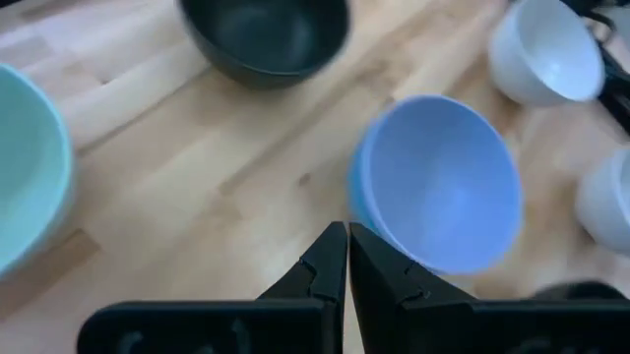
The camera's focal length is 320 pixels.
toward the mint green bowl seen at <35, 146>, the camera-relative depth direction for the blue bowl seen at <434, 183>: closer
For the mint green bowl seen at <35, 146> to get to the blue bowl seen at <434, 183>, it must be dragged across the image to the right.
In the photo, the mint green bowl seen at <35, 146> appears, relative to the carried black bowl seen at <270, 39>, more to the left.
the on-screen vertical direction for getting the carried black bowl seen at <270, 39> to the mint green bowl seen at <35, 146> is down
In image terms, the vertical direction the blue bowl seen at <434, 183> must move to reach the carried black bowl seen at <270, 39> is up.
